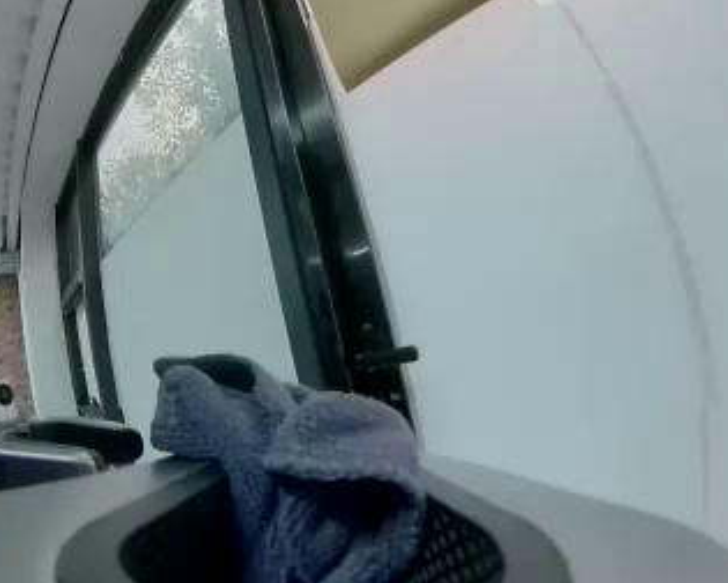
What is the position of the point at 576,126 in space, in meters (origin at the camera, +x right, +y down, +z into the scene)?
(0.284, -0.212, 0.402)

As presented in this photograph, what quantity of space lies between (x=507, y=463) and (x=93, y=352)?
1939 millimetres

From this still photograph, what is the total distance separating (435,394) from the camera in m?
0.54

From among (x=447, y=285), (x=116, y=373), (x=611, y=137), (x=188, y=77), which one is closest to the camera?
(x=611, y=137)

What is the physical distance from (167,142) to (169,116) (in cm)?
9.4

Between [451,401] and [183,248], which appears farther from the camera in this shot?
[183,248]

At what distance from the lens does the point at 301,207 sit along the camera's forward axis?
0.61 metres

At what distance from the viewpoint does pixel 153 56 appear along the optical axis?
108.5cm

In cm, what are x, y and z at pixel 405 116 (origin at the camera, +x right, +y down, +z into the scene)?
(7.3, -28.3, 53.0)

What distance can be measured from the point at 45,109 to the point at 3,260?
7.132 ft

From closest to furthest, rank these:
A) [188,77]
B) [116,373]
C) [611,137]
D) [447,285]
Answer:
[611,137], [447,285], [188,77], [116,373]

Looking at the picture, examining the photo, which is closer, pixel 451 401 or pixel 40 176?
pixel 451 401

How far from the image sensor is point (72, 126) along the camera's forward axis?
1.45m

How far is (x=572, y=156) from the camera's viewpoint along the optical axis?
1.347 ft

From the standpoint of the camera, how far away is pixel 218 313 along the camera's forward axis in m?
0.93

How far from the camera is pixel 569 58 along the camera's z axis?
0.39 metres

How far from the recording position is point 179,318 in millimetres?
1069

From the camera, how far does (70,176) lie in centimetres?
179.4

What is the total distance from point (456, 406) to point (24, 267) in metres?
2.97

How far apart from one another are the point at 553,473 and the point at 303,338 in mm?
448

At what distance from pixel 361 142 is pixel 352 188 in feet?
0.28

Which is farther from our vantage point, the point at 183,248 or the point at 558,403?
the point at 183,248

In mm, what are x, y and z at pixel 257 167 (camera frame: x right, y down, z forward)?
(-210, -249, 649)
